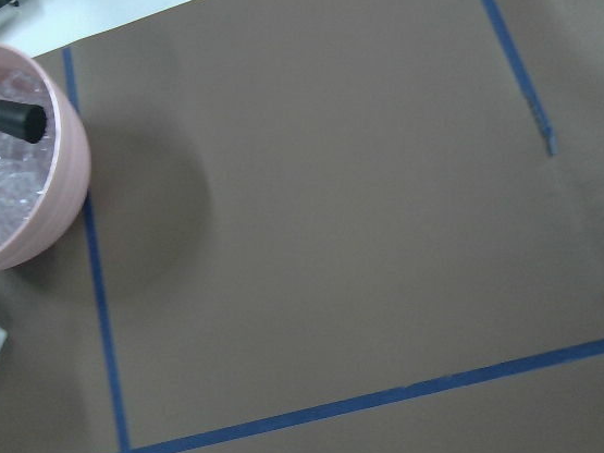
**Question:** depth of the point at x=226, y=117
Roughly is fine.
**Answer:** It's 46 centimetres away.

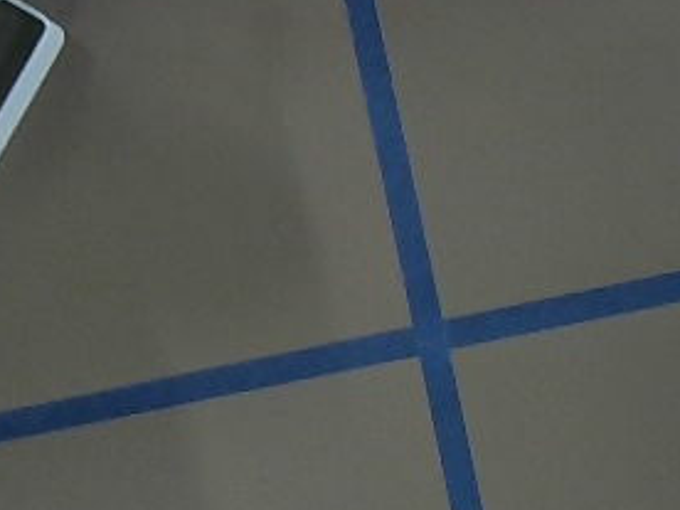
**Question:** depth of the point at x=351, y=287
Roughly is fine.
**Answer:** It's 37 centimetres away.

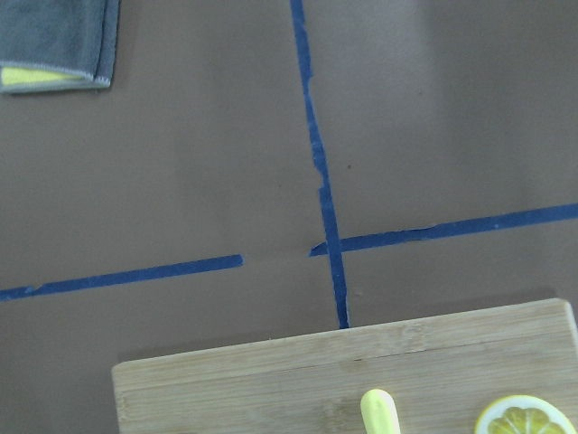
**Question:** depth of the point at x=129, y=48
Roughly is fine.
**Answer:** It's 36 centimetres away.

